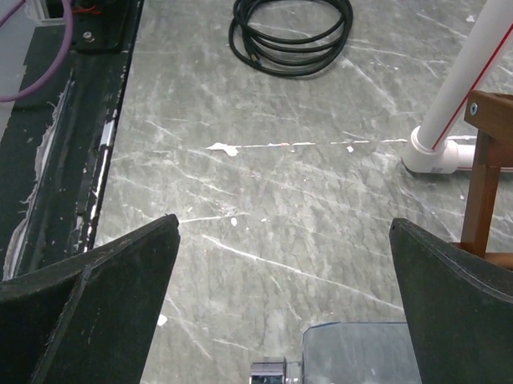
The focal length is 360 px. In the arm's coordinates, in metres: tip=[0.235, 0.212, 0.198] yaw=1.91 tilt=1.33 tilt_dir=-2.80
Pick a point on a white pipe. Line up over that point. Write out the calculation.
White pipe: pixel (502, 12)
Going straight down, the gripper lands at: (290, 298)
Gap right in the image ≈ 0.119 m
Gap up in the image ≈ 0.123 m
Image right, in the arm's axes = (cos(yaw), sin(yaw)) = (cos(1.91), sin(1.91)) = (-0.333, 0.943)
Image up, in the arm's axes = (-sin(yaw), cos(yaw)) = (-0.943, -0.333)
Move = gap right · image right + gap up · image up = 0.119 · (-0.333, 0.943) + 0.123 · (-0.943, -0.333) = (-0.156, 0.071) m
Target = tip + move = (0.235, 0.212) + (-0.156, 0.071) = (0.079, 0.283) m
Distance to move = √((-0.156)² + 0.071²) = 0.171 m
Lined up already (within 0.02 m)? 0.171 ≥ 0.02, so no
